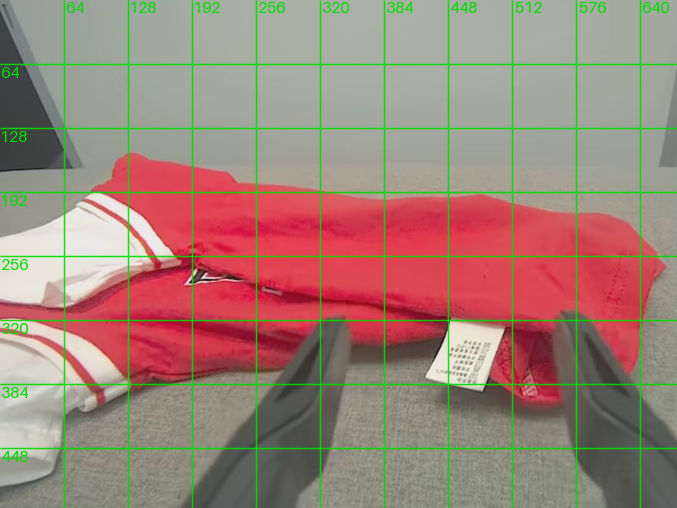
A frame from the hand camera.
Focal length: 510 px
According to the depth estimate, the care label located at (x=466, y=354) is 200 mm from the camera.
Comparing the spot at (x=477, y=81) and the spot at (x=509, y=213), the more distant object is the spot at (x=477, y=81).
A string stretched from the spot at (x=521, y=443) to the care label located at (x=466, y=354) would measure 40 mm.
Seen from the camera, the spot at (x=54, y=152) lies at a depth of 1958 mm.
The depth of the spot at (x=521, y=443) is 185 mm.
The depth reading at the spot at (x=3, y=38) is 1769 mm.
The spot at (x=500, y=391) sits 206 mm from the camera.
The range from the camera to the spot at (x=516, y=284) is 217 mm.
